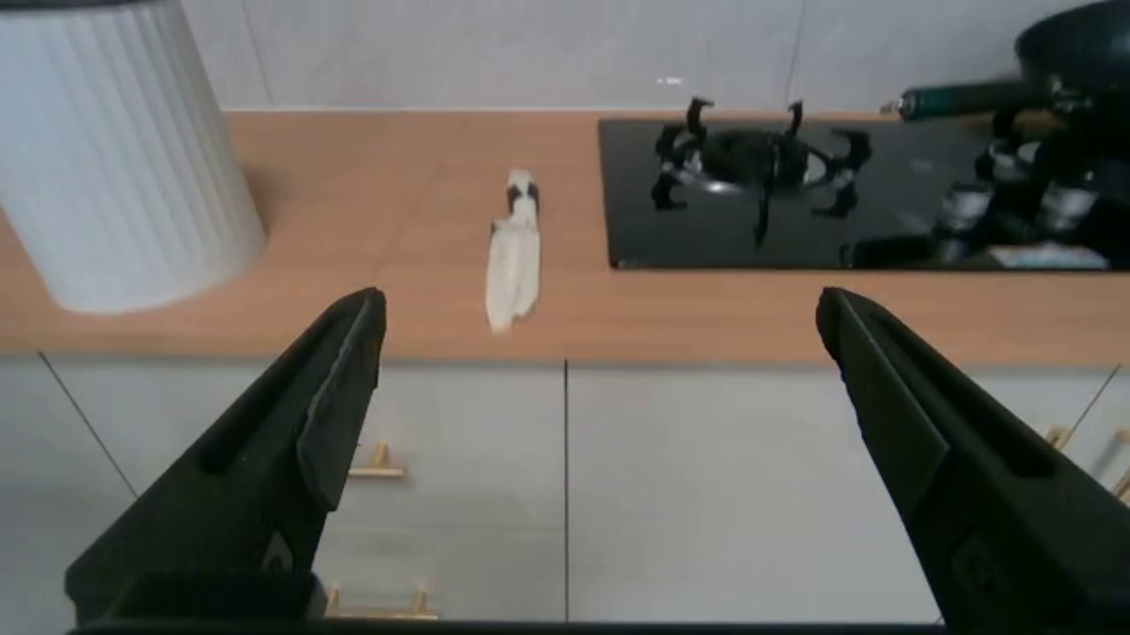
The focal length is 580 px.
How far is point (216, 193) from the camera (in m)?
0.447
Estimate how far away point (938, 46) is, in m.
0.883
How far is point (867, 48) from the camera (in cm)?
88.2
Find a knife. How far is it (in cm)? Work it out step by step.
Pixel: (512, 256)
Edge pixels: (489, 251), (539, 251)
Apparent size = 539 - 489 = 50 px
Physical size ≈ 4.0 cm
Distance = focal length * physical size / apparent size = 580 * 4.0 / 50 = 46.4 cm
